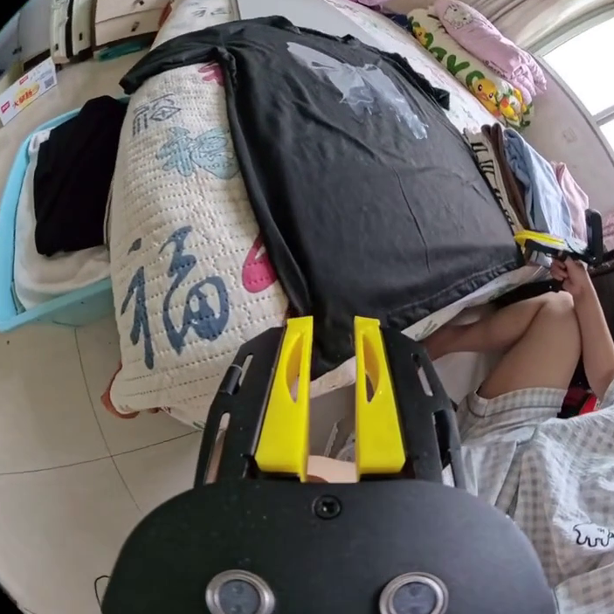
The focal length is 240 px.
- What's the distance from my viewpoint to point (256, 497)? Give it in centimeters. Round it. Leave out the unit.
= 5
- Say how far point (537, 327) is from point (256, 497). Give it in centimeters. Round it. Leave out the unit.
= 61
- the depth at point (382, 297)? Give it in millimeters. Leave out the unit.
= 196
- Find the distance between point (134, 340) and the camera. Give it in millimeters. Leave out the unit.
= 153
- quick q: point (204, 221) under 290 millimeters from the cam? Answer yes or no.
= yes
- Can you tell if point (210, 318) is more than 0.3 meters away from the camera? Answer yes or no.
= no
